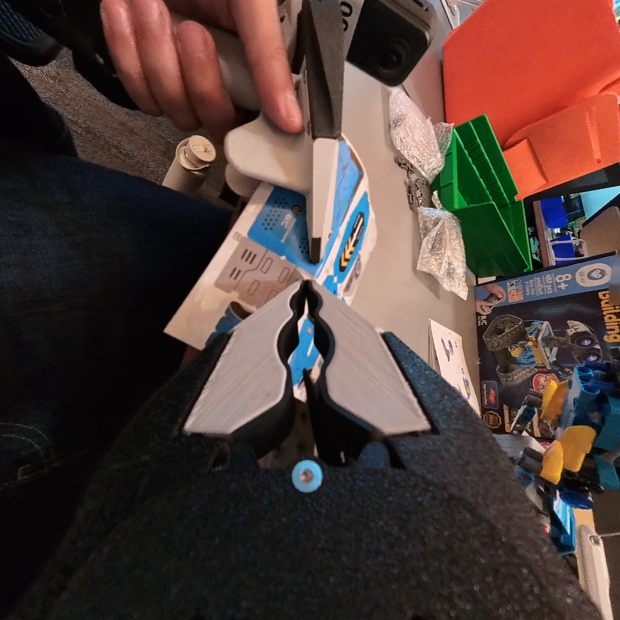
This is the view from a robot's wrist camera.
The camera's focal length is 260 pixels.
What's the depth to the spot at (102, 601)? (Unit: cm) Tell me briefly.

Maybe 4 centimeters.

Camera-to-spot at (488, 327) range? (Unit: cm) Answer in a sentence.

It's roughly 57 centimeters from the lens.

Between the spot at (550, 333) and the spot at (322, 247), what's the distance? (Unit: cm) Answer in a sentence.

I'd say 55 centimeters.

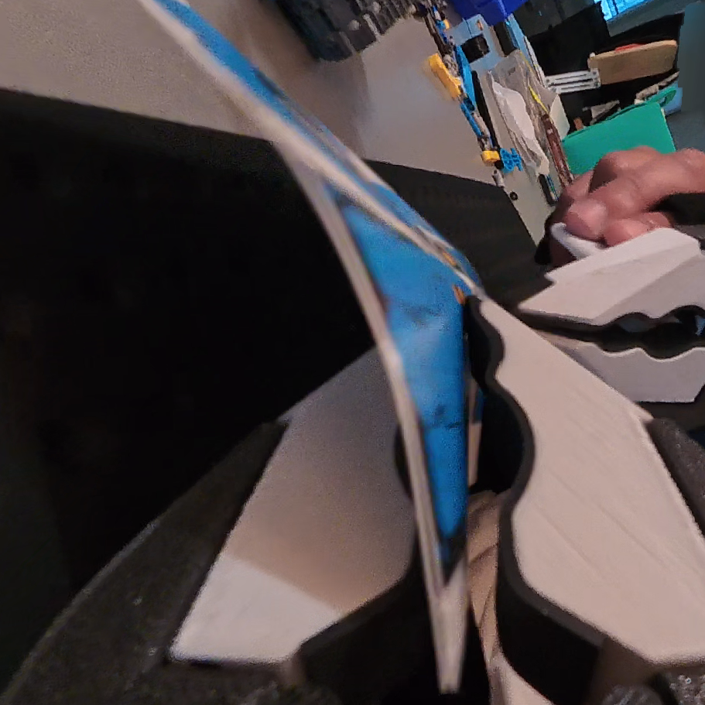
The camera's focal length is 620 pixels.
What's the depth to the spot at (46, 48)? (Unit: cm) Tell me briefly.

Maybe 17 centimeters.

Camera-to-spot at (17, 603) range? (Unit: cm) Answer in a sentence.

It's roughly 9 centimeters from the lens.

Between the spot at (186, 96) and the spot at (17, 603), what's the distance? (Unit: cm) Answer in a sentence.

I'd say 17 centimeters.

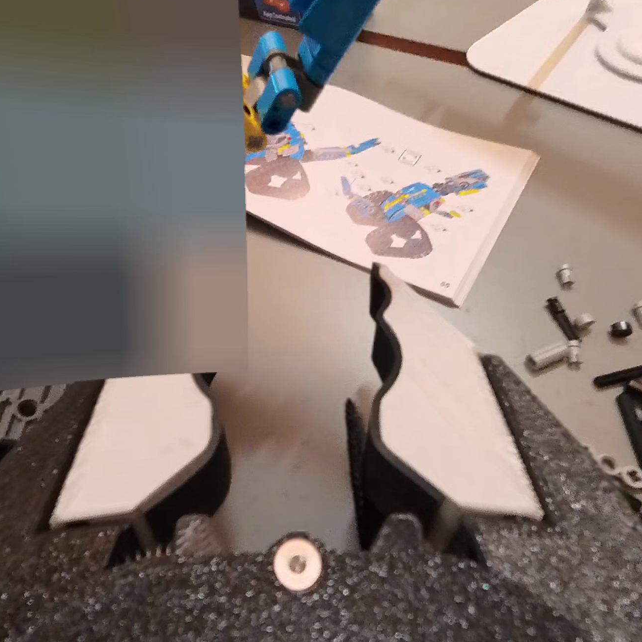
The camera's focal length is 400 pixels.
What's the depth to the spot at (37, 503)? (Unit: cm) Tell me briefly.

Maybe 6 centimeters.

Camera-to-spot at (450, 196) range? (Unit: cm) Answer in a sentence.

It's roughly 24 centimeters from the lens.

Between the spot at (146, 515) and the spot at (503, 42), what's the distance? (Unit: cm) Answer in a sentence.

I'd say 39 centimeters.

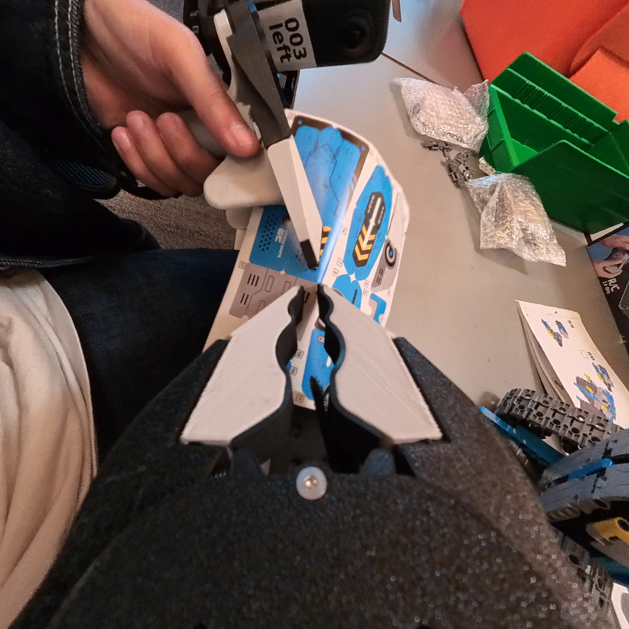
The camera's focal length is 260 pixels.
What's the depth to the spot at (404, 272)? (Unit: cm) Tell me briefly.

Maybe 31 centimeters.

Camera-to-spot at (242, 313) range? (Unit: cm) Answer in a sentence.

It's roughly 16 centimeters from the lens.

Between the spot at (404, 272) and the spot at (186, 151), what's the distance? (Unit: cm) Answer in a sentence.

I'd say 24 centimeters.

